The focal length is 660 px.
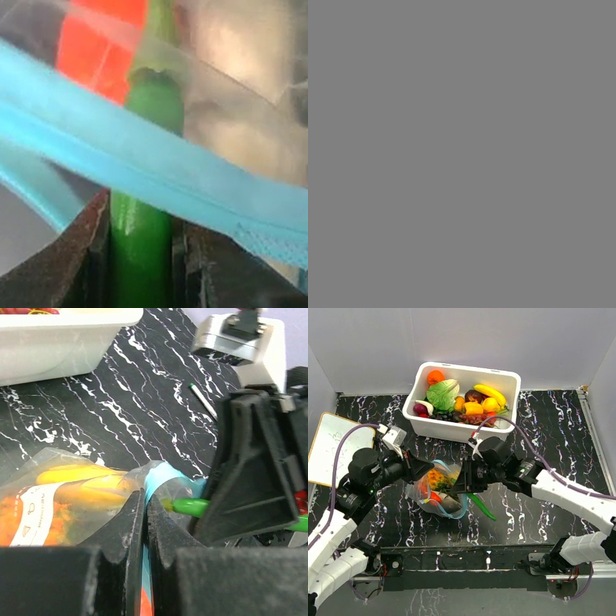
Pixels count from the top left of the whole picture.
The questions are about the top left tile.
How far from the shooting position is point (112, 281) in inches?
4.45

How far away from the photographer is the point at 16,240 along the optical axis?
61.4 cm

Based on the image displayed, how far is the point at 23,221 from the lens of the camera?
0.591 meters

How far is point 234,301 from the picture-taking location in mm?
82

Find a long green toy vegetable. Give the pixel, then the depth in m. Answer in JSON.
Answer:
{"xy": [142, 272], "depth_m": 0.113}
